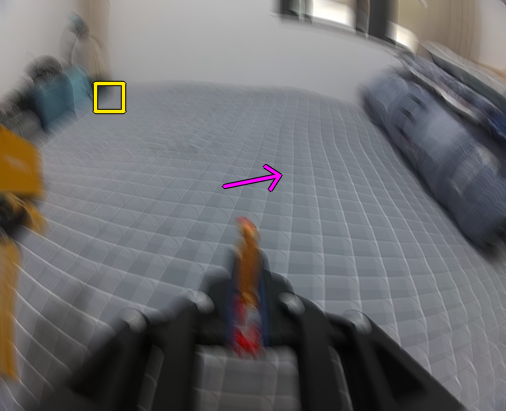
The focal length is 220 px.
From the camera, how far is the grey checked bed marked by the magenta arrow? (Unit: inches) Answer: 18.6
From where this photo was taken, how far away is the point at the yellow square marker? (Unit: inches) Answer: 34.2
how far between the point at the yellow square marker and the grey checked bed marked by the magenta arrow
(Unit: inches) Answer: 41.3
